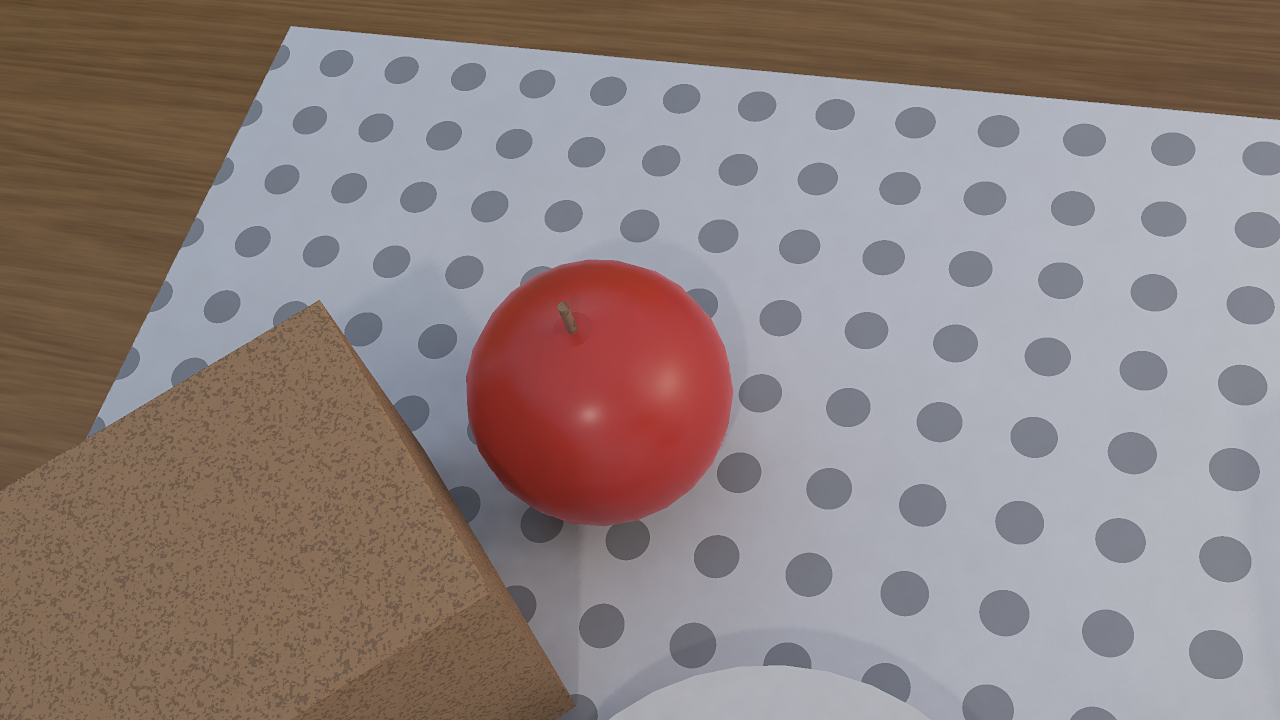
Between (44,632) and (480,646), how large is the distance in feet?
0.30

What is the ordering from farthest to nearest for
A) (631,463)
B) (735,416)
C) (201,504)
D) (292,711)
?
1. (735,416)
2. (631,463)
3. (201,504)
4. (292,711)

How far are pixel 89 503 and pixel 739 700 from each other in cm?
14.9

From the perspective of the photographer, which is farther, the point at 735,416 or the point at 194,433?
the point at 735,416

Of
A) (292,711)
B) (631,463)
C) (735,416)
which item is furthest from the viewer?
(735,416)

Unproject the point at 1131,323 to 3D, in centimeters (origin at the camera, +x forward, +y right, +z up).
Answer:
(37.8, 12.8, 1.0)

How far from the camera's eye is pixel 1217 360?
36.8cm

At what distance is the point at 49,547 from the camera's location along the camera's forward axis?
31.0cm

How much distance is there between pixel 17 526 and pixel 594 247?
17.6cm

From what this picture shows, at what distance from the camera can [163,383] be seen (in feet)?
1.40

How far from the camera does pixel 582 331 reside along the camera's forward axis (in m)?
0.33

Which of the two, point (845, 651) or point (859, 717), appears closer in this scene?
point (859, 717)

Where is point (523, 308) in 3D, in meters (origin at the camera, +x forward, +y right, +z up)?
(0.344, -0.028, 0.012)

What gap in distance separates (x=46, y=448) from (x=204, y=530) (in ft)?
4.01

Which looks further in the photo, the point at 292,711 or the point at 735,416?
the point at 735,416

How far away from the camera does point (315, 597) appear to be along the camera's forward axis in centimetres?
29.2

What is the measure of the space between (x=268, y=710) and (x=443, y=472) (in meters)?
0.12

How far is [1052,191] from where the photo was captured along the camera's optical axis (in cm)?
40.2

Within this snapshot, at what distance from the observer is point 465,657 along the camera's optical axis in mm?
302

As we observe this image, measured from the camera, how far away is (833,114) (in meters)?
0.43

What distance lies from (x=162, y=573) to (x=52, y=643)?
0.085 feet

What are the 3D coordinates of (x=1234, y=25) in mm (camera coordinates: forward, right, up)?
(1417, 582, 327)

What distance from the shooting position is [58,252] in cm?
154.9
